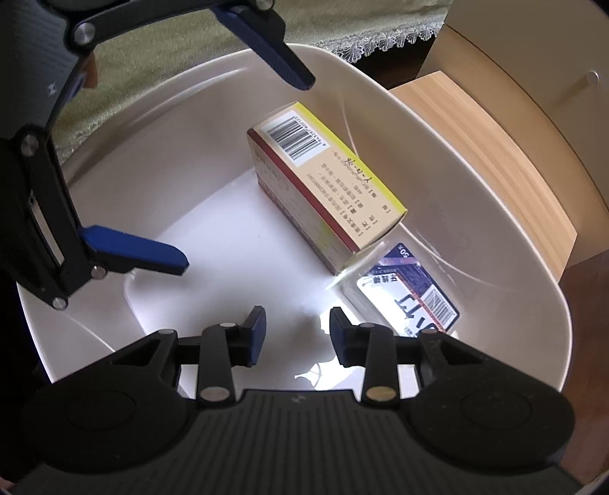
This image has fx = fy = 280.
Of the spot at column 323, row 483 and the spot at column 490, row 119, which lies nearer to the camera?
The spot at column 323, row 483.
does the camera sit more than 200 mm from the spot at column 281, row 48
Nope.
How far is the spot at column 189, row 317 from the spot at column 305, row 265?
Approximately 93 mm.
